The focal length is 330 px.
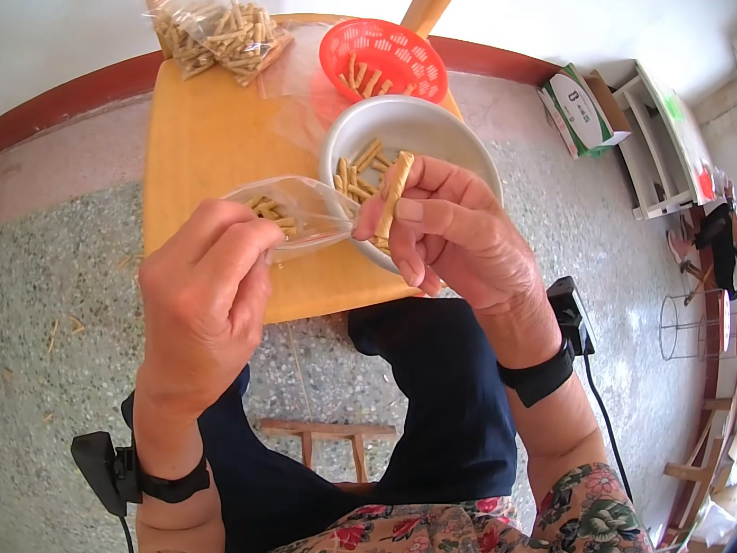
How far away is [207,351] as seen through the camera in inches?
4.92

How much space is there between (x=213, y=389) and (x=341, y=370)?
0.602 metres

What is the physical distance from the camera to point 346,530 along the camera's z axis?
234mm

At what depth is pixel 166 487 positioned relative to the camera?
0.160 metres

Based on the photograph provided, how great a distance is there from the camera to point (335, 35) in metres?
0.321

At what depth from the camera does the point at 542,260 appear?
3.060ft

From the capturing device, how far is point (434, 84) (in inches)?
14.21

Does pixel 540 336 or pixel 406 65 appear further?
pixel 406 65

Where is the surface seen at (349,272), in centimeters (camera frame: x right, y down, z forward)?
(-1.9, -0.4, 32.3)

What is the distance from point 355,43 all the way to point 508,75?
97.0 cm

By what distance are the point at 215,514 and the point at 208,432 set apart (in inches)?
3.93

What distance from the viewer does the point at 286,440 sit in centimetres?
66.7

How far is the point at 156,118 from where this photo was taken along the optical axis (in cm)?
29.2

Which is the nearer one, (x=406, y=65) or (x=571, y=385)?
(x=571, y=385)

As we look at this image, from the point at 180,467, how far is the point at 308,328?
1.798 feet

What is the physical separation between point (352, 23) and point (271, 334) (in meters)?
0.614

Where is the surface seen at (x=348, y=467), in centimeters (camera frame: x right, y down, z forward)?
(-3.5, 46.3, 69.4)

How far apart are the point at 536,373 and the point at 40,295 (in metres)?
0.969

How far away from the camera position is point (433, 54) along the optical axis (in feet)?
1.170

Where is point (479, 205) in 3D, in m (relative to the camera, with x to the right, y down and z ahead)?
(0.067, -0.041, 0.183)
